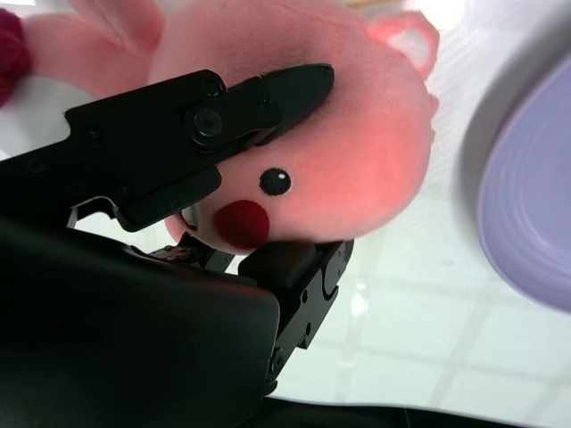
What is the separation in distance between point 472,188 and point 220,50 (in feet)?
0.56

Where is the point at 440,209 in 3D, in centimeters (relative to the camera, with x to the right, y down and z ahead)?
(9.8, -0.5, 22.6)

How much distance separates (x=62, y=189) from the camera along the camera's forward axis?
6.9cm

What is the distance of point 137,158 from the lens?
77 millimetres

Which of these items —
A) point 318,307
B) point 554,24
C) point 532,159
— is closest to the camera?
point 318,307

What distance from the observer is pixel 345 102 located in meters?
0.12

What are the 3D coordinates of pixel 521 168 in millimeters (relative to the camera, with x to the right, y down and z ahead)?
(126, -26, 189)

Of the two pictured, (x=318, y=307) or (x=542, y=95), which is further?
(x=542, y=95)

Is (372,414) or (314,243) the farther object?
(372,414)

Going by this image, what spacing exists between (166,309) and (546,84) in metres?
0.19

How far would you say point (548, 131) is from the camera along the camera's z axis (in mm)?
177

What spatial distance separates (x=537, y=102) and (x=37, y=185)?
0.20 meters

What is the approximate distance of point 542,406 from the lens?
1.064 ft

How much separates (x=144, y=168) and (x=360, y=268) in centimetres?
21.5

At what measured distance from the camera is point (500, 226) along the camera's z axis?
202mm

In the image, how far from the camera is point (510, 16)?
16.1 cm

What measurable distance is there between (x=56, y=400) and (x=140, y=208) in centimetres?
3.9

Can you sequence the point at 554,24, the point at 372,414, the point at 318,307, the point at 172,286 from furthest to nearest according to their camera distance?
1. the point at 372,414
2. the point at 554,24
3. the point at 318,307
4. the point at 172,286

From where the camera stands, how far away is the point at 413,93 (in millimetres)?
126

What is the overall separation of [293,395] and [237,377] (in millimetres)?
363

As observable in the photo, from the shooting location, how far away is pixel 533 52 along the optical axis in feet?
0.55

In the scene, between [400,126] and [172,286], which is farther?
[400,126]

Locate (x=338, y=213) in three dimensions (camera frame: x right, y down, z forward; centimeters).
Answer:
(1.7, -0.1, 12.1)
